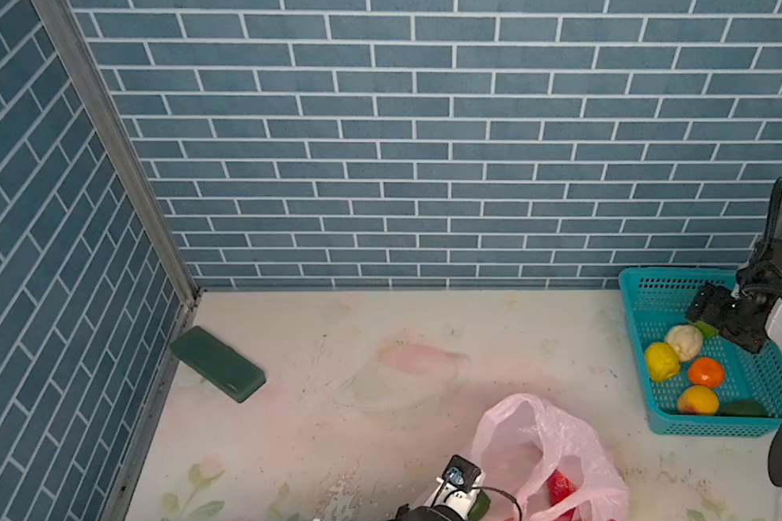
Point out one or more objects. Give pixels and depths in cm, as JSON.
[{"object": "green rectangular box", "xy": [213, 362], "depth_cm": 111.0}]
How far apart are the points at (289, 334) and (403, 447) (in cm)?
34.6
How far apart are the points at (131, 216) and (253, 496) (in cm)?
56.9
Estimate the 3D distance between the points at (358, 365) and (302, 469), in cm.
23.6
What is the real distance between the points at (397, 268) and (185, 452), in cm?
54.6
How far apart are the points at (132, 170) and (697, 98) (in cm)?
97.0
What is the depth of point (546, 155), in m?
1.03
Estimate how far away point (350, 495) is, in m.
0.94
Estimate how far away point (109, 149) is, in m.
0.99
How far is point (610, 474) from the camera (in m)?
0.79
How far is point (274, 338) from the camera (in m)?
1.15
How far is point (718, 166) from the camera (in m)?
1.05
